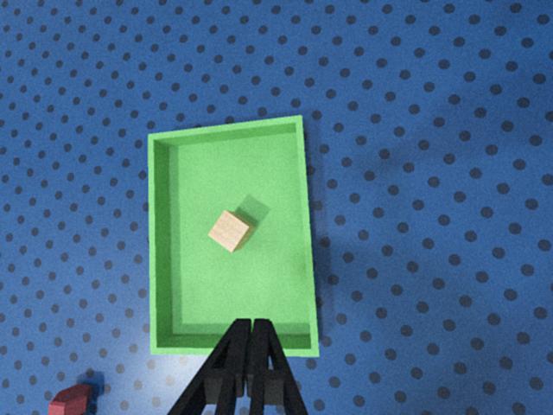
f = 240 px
Input: What distance is the tray at <205, 269> from the camera at?
Output: 26.0 cm
Input: Distance of the point at <72, 413> from the lens?
Output: 24.5 cm
Input: Range to the cube at <232, 231>?
Output: 22.9 cm
Input: How far is the point at <544, 35> from me, looking through this camera?
Output: 23.3 cm
Input: Tell me the distance from the viewpoint to the point at <85, 228>.
Output: 28.9 cm
